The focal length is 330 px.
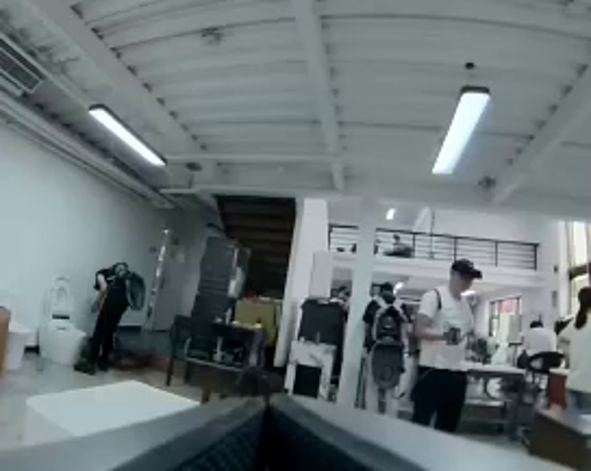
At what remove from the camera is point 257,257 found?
17.206ft

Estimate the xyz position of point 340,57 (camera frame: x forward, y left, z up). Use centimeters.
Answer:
(209.3, -31.9, 122.6)

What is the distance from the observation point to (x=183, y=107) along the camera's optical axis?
293.9 cm

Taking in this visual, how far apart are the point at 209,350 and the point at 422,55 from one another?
3.706 m

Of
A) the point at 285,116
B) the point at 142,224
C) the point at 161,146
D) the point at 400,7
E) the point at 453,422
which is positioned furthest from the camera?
the point at 142,224

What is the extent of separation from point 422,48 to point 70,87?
290.9 cm

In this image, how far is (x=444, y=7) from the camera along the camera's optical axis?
60.56 inches

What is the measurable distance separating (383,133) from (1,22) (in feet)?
11.226

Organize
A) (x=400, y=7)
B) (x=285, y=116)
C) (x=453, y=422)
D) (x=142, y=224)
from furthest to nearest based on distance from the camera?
1. (x=142, y=224)
2. (x=285, y=116)
3. (x=453, y=422)
4. (x=400, y=7)

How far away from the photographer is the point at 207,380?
138.78 inches

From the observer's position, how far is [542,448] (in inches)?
48.13

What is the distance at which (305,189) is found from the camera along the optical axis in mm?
3995

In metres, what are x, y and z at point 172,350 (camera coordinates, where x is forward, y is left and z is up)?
(3.507, 1.397, -1.333)

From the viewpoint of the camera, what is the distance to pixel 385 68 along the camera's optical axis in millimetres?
2128

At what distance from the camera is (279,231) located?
493.6cm

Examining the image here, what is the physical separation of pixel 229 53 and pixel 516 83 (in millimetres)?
2056

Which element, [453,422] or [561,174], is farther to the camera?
[561,174]

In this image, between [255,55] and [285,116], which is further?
[285,116]

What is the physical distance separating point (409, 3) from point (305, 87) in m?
1.073

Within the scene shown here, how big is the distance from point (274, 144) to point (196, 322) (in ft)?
7.140

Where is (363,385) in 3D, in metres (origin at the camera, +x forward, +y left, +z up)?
(3.232, -0.723, -1.555)

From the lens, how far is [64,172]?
3.421 m
